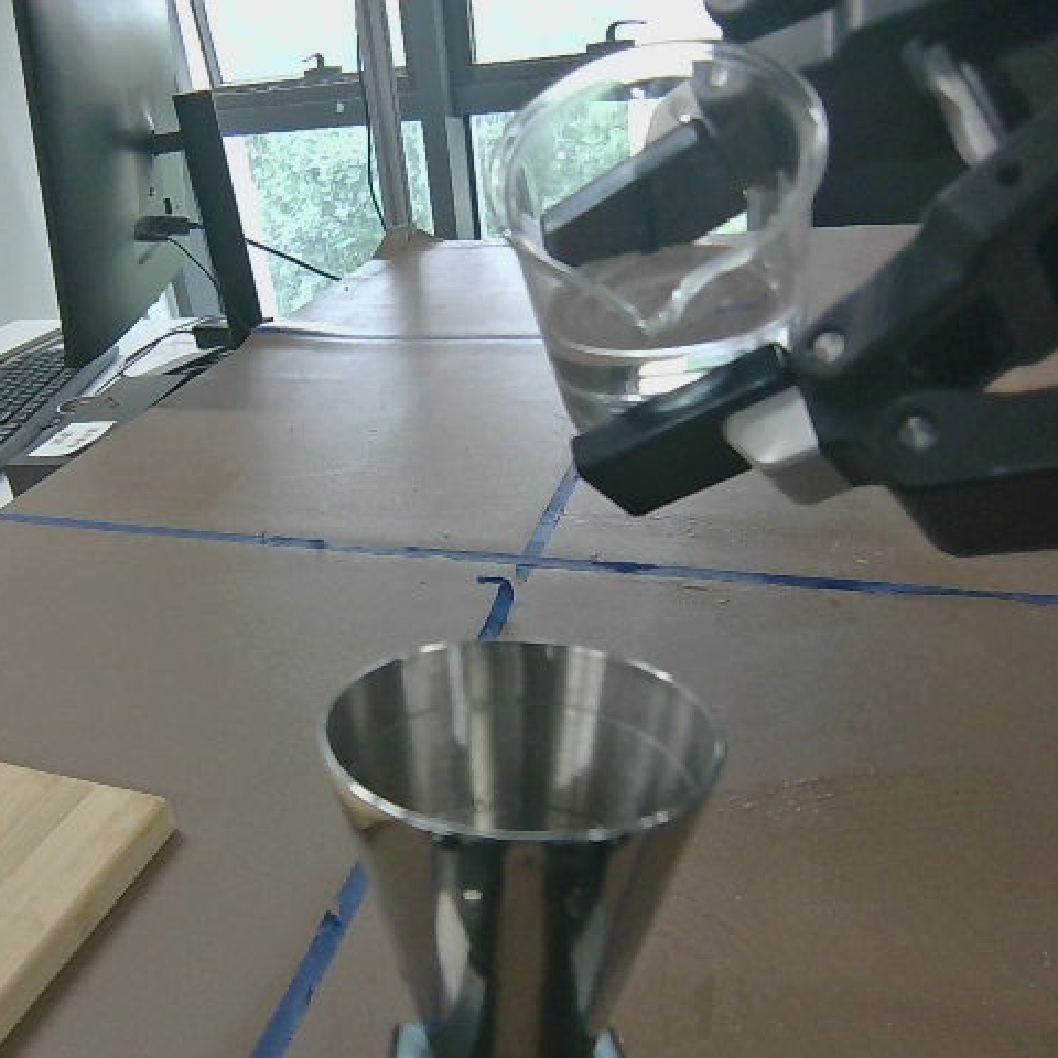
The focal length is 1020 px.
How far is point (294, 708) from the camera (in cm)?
49.4
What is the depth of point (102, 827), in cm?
40.9
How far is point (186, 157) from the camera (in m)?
1.072
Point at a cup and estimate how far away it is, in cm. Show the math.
Position in the image: (653, 186)
Edges: (613, 54), (733, 357)
Apparent size = √((733 - 613)² + (357 - 54)²) = 326 px
Real size ≈ 5.2 cm
Depth = focal length · real size / apparent size = 1020 · 5.2 / 326 = 16.3 cm
